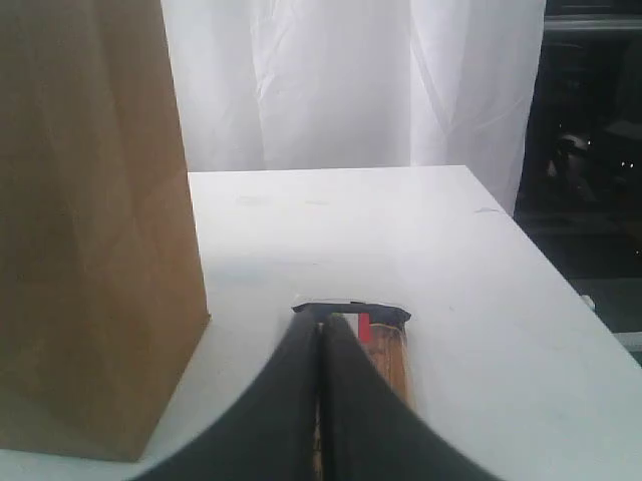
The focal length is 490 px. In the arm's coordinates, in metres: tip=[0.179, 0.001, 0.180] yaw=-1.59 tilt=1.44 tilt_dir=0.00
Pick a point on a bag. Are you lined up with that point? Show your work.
Bag: pixel (103, 311)
Going straight down, the gripper lands: below the image
Gap right in the image: about -0.114 m
Gap up in the image: about 0.112 m
Image right, in the arm's axes = (cos(yaw), sin(yaw)) = (cos(-1.59), sin(-1.59)) = (-0.019, -1.000)
Image up, in the arm's axes = (-sin(yaw), cos(yaw)) = (1.000, -0.019)
Move = gap right * image right + gap up * image up = -0.114 * (-0.019, -1.000) + 0.112 * (1.000, -0.019) = (0.114, 0.112) m
Target = tip + move = (0.179, 0.001) + (0.114, 0.112) = (0.293, 0.113) m
Length of the move = sqrt(0.114^2 + 0.112^2) = 0.160 m
Lined up (within 0.02 m)? 0.160 >= 0.02, so no
